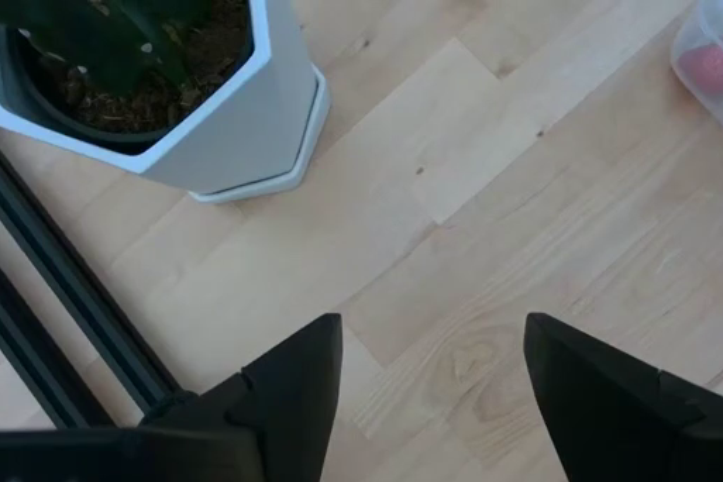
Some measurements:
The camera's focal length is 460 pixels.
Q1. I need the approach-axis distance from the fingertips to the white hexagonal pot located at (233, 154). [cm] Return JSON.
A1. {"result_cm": 14.4}

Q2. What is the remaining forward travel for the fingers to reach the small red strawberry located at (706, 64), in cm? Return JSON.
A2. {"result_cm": 18.8}

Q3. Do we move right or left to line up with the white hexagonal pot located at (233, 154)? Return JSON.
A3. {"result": "left"}

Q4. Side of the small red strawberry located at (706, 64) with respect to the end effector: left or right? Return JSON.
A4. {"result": "right"}

